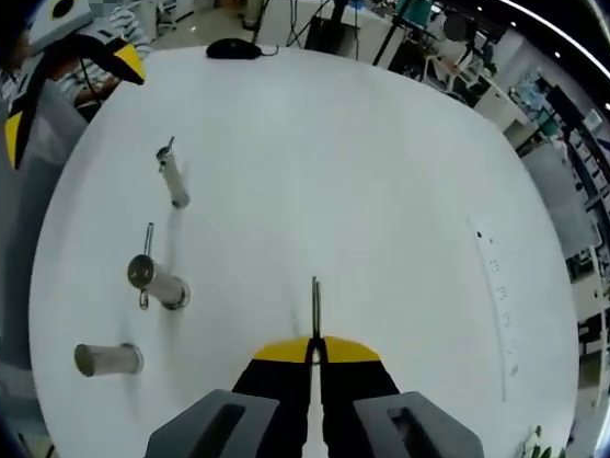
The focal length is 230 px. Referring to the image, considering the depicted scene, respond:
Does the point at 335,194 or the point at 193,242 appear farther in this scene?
the point at 335,194

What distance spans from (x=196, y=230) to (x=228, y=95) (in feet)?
0.70

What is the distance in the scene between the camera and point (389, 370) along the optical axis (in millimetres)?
166

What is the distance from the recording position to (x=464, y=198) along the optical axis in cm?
30.0

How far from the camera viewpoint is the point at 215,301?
16.3 cm

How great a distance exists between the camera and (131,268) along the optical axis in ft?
0.33

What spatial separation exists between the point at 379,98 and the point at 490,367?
475 mm

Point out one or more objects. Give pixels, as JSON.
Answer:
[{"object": "thin cotter pin", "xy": [315, 302]}]

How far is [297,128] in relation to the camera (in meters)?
0.27

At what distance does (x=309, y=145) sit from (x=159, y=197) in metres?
0.18

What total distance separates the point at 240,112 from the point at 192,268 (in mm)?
207

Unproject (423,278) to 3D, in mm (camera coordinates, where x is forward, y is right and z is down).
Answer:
(216, 123, 51)

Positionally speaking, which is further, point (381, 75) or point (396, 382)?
point (381, 75)

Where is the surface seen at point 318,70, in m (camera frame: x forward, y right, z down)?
(0.376, 0.023, -0.309)

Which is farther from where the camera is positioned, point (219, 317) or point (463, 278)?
point (463, 278)

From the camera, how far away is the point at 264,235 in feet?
0.65

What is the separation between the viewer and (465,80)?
2.19m

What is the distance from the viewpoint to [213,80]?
295 millimetres
